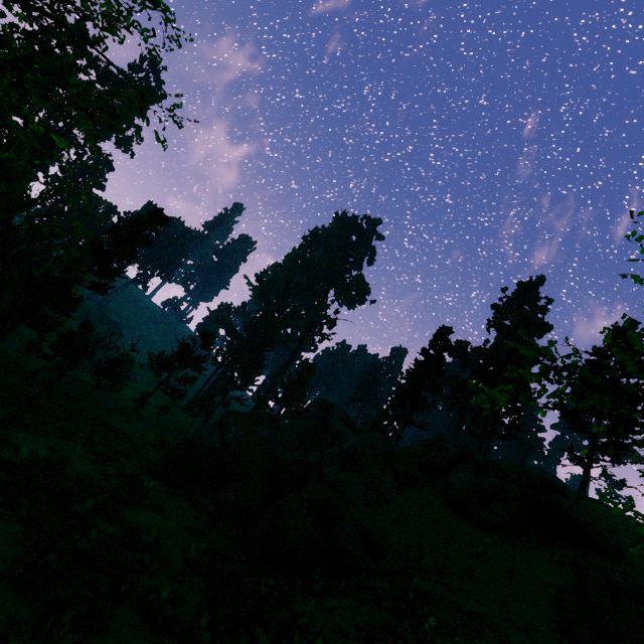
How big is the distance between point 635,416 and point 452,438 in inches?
907

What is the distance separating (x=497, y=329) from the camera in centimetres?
5391

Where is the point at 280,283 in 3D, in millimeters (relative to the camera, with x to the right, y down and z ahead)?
(-9256, -8587, 71375)

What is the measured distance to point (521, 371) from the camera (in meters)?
6.38

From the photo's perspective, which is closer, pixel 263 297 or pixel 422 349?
pixel 422 349

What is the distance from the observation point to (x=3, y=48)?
10.7m

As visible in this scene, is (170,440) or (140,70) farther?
(140,70)

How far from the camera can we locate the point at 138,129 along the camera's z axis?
230 feet

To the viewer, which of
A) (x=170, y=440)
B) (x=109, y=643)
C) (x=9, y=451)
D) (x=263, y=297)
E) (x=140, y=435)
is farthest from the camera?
(x=263, y=297)

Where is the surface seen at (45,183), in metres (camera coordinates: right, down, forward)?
(-63.59, -31.85, 74.12)

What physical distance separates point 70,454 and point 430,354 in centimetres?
3545

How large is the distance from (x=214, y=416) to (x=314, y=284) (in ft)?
119

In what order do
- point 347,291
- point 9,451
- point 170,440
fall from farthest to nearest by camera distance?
point 347,291
point 170,440
point 9,451

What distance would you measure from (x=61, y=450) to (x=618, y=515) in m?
28.2

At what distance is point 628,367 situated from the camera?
4109 mm

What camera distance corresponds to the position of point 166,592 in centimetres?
698

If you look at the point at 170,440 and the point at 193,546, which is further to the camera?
the point at 170,440

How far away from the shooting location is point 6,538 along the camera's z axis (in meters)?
6.48

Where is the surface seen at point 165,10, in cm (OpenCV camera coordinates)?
(-563, -1121, 1159)

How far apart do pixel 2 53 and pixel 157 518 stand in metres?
16.7

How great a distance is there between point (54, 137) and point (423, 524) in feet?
80.4

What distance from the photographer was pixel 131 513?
11195mm

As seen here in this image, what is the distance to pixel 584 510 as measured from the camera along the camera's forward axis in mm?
17891
